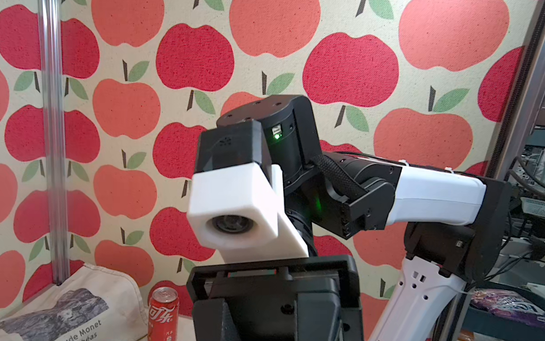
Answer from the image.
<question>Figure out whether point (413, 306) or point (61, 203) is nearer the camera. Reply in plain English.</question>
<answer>point (413, 306)</answer>
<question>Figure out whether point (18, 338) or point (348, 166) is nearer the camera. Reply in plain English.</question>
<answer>point (348, 166)</answer>
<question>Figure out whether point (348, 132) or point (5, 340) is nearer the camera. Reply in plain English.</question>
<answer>point (5, 340)</answer>
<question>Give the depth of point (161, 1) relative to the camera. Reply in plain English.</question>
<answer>The camera is 684 mm from point (161, 1).</answer>
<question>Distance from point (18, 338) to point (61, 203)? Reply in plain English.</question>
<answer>Around 394 mm.</answer>
